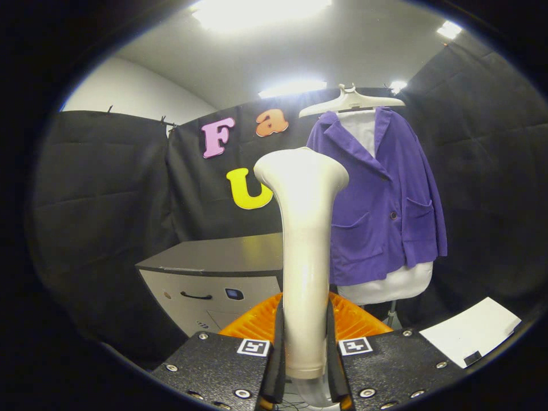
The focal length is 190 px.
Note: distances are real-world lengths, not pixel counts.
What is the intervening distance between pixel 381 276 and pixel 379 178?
1.098ft

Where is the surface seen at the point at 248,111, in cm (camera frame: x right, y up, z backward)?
(-21.6, 80.0, -123.2)

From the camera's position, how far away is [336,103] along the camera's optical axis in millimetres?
543

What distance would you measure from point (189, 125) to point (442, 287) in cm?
225.9

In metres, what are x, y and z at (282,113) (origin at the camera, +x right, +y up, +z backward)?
(0.037, 0.735, -1.167)

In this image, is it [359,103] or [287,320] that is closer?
[287,320]

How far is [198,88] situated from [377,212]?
99.04 inches

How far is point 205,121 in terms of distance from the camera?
4.222 feet

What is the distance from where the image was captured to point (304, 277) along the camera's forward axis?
0.361 feet

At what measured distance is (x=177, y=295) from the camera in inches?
18.20

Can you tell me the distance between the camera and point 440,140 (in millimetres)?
709

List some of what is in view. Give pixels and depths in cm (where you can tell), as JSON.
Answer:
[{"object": "pale hanger", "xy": [350, 101]}, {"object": "steamer", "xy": [303, 240], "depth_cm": 12.1}, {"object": "white form", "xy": [392, 285], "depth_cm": 44.6}, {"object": "white sheet", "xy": [472, 331]}, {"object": "grey cabinet", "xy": [213, 280], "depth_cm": 40.7}, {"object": "purple jacket", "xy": [384, 200], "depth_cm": 46.9}]

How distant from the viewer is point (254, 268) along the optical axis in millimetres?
389

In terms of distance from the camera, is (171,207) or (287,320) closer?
(287,320)

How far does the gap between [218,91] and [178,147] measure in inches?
55.68

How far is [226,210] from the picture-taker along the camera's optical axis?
119.8 cm

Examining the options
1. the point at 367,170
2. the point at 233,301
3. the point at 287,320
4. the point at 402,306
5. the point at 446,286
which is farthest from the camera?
the point at 402,306

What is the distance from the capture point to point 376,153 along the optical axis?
47.6 cm
